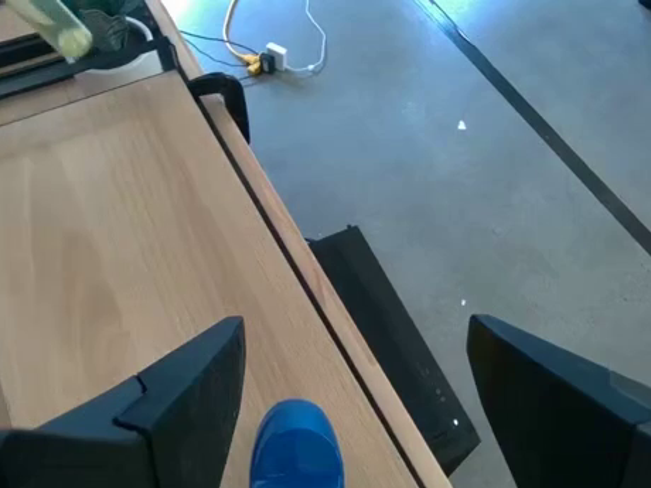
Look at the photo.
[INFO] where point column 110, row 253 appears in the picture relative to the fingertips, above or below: above
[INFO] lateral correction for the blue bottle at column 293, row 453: left
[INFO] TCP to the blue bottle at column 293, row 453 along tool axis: 5 centimeters
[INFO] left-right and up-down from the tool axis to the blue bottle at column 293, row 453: left 2 centimeters / down 9 centimeters
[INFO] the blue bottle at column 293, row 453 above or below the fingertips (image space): below
